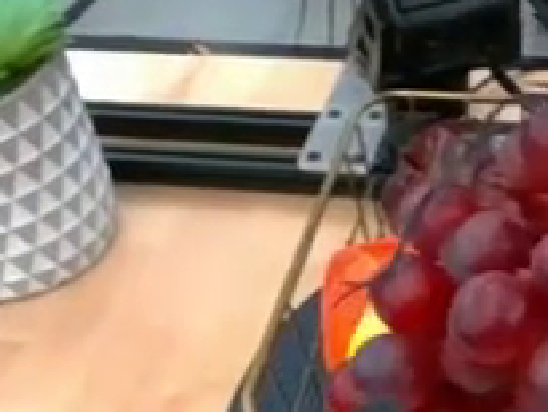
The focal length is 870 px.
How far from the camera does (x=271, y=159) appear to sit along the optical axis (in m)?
0.611

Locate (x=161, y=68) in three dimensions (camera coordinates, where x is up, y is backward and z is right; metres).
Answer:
(0.113, -0.765, -0.089)

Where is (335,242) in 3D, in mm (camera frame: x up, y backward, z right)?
(-23, -555, 41)

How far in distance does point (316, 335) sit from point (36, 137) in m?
0.190

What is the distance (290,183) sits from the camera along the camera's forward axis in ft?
1.961

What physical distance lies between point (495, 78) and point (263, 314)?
0.696ft

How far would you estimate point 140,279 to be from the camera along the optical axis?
55.6 cm

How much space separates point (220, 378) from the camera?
1.568 feet

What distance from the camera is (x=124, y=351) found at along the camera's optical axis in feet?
1.660

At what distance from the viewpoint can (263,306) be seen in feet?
1.700

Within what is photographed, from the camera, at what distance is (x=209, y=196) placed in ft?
2.014

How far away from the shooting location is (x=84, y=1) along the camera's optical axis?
302.7 centimetres

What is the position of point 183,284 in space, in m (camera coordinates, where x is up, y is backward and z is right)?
(-0.049, -0.545, -0.053)

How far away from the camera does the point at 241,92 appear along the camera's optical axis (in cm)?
71.3

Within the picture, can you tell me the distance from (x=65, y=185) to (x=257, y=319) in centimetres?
13.8
